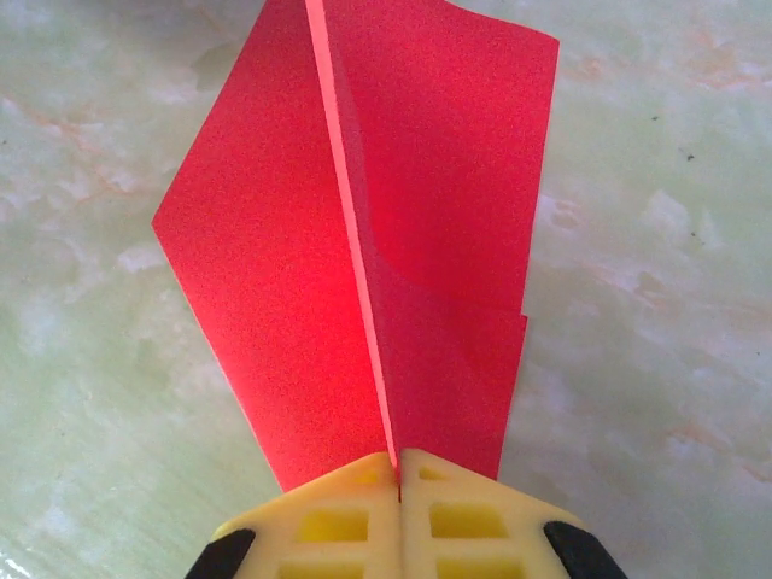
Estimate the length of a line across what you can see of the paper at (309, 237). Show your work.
Real size ~ 10.0 cm
Opposite edges: (155, 220), (526, 263)
Size in pixels = sqrt((526 - 155)**2 + (263 - 220)**2) = 373 px
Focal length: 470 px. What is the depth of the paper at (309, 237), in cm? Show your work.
Distance = focal length * real size / size in pixels = 470 * 10.0 / 373 = 12.6 cm
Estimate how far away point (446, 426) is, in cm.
10.9
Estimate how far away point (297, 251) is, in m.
0.122
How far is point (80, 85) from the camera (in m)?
0.138
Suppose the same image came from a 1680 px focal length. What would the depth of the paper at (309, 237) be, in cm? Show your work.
Distance = focal length * real size / size in pixels = 1680 * 10.0 / 373 = 45.0 cm
